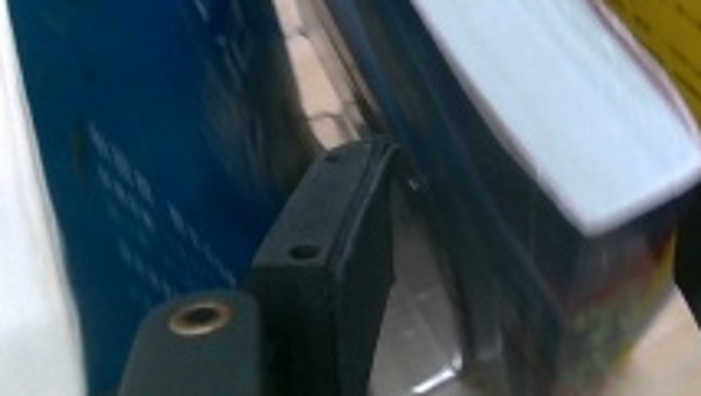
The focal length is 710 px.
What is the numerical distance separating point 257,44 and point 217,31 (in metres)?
0.03

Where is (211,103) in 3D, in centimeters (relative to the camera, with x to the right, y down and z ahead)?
(-3.4, -2.4, 18.4)

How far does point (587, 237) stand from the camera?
0.08 meters

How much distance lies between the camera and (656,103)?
8.3 cm

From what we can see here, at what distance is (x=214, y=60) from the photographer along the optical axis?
0.612 ft

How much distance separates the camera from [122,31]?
0.484ft

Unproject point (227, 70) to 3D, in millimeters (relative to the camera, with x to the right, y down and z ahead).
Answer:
(-32, -34, 194)

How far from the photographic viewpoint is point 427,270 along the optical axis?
1.087 feet

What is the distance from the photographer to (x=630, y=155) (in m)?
0.08

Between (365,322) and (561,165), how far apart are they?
0.098 feet

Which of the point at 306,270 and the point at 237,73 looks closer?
the point at 306,270

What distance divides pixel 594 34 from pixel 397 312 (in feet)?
0.81

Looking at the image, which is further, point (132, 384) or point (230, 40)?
point (230, 40)

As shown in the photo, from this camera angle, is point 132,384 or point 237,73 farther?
point 237,73

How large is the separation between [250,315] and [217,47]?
13.0 centimetres

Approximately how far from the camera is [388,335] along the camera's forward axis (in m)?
0.32

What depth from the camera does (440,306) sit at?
323 millimetres
